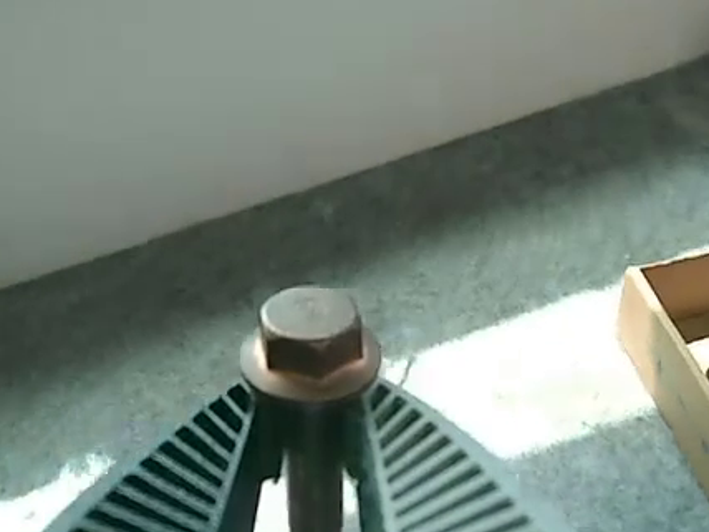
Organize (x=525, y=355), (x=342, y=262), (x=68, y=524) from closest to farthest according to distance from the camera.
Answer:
(x=68, y=524) < (x=525, y=355) < (x=342, y=262)

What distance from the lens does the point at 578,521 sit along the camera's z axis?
34.7 centimetres

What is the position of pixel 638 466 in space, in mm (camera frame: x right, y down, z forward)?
(136, 96, 363)

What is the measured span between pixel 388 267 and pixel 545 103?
19.9 centimetres

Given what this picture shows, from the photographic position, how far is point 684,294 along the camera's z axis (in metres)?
0.406

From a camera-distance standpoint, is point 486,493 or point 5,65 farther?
point 5,65

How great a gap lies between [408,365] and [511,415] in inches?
2.49

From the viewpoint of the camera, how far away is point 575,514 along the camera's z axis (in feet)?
1.148

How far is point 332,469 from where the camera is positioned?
0.400ft

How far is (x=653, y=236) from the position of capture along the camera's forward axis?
18.51 inches

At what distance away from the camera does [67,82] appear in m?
0.442

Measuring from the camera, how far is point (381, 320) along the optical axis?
450 millimetres

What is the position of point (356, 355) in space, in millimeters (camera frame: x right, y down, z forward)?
(0, 14, 115)

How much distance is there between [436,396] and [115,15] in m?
0.282

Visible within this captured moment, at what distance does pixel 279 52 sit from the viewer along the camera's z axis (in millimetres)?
475

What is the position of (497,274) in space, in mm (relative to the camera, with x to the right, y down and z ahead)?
(89, 5, 465)

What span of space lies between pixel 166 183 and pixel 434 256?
0.189m

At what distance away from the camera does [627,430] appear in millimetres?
377

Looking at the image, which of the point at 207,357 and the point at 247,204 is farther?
the point at 247,204

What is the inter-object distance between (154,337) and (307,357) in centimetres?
37.3

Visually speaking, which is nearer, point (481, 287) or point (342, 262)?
point (481, 287)

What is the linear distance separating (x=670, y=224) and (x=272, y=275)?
0.254 m

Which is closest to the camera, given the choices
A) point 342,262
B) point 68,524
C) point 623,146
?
point 68,524
